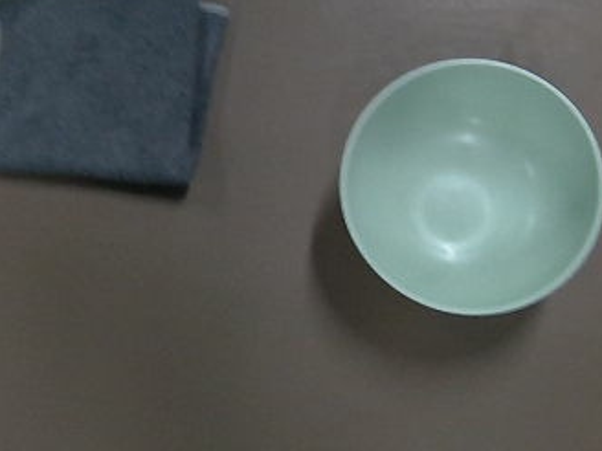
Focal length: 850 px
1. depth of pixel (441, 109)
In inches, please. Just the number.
18.1
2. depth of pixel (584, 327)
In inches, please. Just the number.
18.5
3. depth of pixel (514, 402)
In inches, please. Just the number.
18.3
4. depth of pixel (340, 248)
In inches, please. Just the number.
18.9
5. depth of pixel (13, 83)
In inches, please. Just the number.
19.4
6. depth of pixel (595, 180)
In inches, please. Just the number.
17.1
